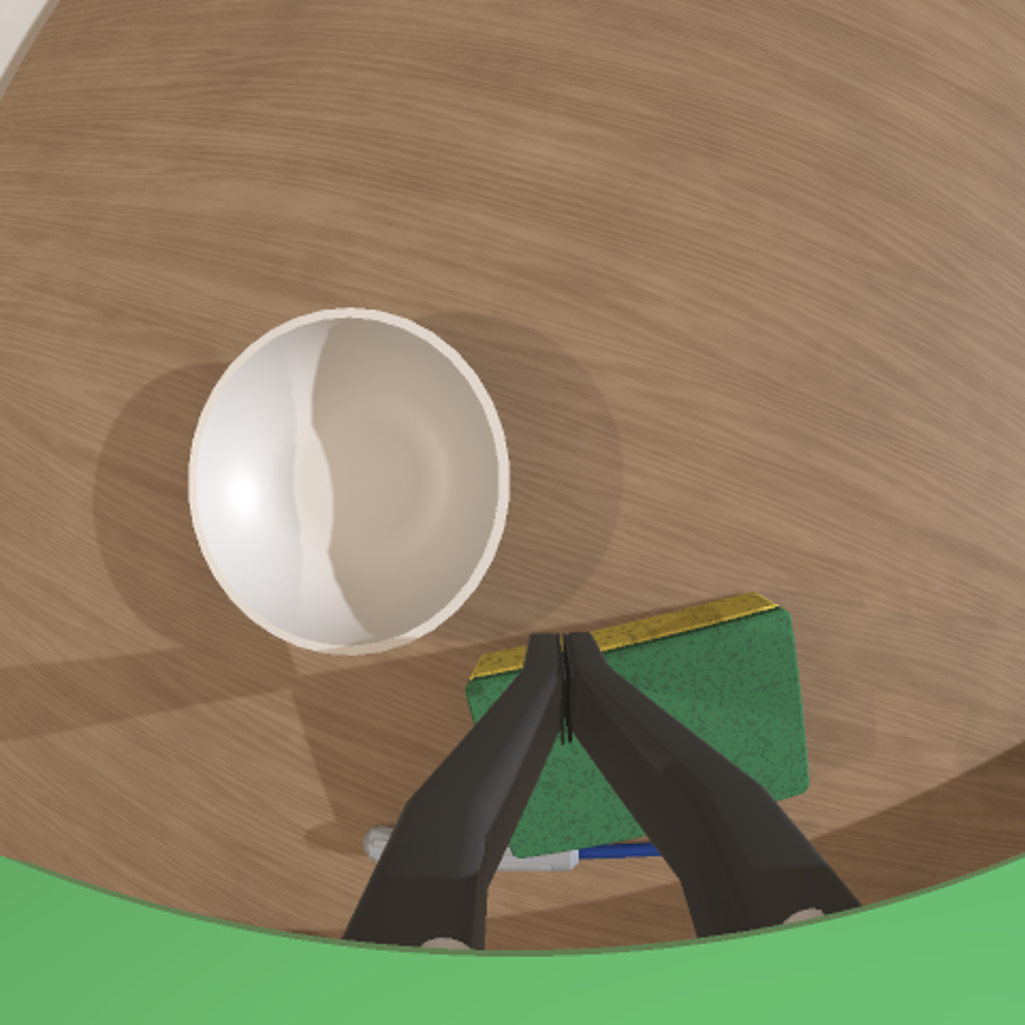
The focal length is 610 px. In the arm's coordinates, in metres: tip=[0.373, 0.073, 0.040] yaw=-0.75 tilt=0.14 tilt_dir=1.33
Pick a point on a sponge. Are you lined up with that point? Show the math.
Sponge: at (695, 680)
Going straight down, the gripper lands at: (561, 622)
Offset right in the image ≈ 0.039 m
Offset up in the image ≈ -0.010 m
Image right, in the arm's axes = (cos(yaw), sin(yaw)) = (cos(-0.75), sin(-0.75)) = (0.732, -0.682)
Image up, in the arm's axes = (-sin(yaw), cos(yaw)) = (0.682, 0.732)
Move = offset right × image right + offset up × image up = 0.039 × (0.732, -0.682) + (-0.010) × (0.682, 0.732) = (0.022, -0.034) m
Target = tip + move = (0.373, 0.073) + (0.022, -0.034) = (0.395, 0.039) m
Distance to move = √(0.022² + (-0.034)²) = 0.040 m
Lined up (within 0.02 m)? 0.040 ≥ 0.02, so no
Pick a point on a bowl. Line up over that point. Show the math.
Bowl: at (349, 481)
Going straight down, the gripper lands at: (561, 622)
Offset right in the image ≈ -0.070 m
Offset up in the image ≈ 0.047 m
Image right, in the arm's axes = (cos(yaw), sin(yaw)) = (cos(-0.75), sin(-0.75)) = (0.732, -0.682)
Image up, in the arm's axes = (-sin(yaw), cos(yaw)) = (0.682, 0.732)
Move = offset right × image right + offset up × image up = -0.070 × (0.732, -0.682) + 0.047 × (0.682, 0.732) = (-0.019, 0.082) m
Target = tip + move = (0.373, 0.073) + (-0.019, 0.082) = (0.354, 0.155) m
Distance to move = √((-0.019)² + 0.082²) = 0.084 m
Lined up already (within 0.02 m)? 0.084 ≥ 0.02, so no
